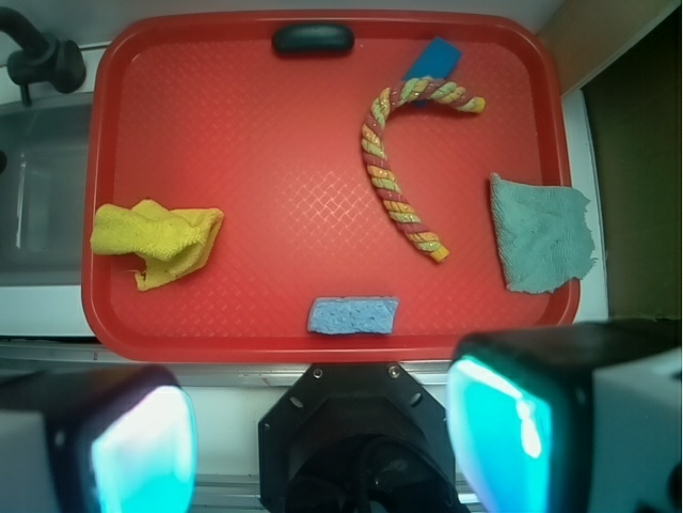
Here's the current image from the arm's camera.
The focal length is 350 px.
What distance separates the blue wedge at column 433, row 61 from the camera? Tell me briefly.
32.3 cm or so.
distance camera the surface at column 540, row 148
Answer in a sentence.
I'd estimate 32.8 cm.
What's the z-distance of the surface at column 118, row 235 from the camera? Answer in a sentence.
Its depth is about 27.7 cm.
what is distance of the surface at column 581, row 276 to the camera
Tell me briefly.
Approximately 30.8 cm.
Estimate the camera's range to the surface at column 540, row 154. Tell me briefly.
32.8 cm from the camera.
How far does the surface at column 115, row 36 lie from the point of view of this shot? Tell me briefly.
Approximately 33.0 cm.
